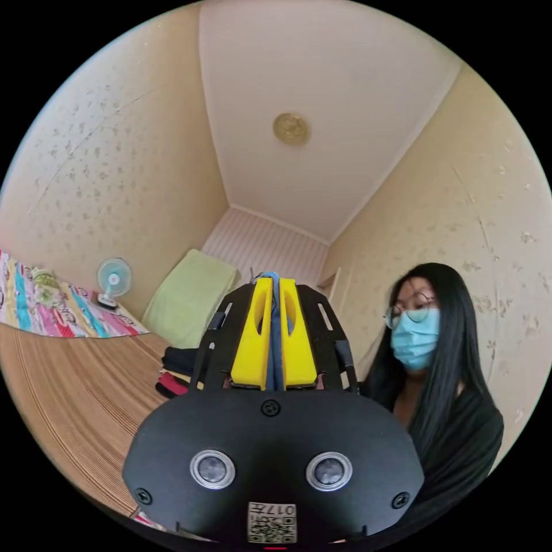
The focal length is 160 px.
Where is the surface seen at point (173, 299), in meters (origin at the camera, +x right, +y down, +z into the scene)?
(-1.535, 0.251, 2.074)

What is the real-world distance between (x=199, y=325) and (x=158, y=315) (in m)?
0.670

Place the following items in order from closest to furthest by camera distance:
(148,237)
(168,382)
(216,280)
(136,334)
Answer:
(168,382)
(136,334)
(148,237)
(216,280)

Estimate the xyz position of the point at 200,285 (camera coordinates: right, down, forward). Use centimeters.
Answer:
(-116.2, 4.3, 225.3)

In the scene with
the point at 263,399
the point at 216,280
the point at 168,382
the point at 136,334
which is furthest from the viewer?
the point at 216,280

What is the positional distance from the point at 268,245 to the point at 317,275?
3.562ft

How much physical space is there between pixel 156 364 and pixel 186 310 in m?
1.366

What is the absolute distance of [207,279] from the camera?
7.596 feet

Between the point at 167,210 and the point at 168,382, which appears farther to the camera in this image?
the point at 167,210

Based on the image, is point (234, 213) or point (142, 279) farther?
point (234, 213)

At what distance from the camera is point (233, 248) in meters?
2.924

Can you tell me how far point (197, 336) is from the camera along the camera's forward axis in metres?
1.944

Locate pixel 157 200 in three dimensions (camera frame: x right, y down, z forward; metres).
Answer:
(-1.406, -0.946, 1.416)

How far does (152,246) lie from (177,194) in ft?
2.460

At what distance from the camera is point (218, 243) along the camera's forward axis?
290.3 centimetres

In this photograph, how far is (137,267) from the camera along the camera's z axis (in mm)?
1521

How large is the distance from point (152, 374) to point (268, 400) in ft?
3.581

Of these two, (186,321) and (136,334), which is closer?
(136,334)

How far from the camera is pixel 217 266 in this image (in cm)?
244.0

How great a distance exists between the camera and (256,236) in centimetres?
305.9

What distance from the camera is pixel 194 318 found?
204.5cm

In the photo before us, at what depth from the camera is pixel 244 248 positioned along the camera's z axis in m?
2.959

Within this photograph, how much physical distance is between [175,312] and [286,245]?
88.59 inches
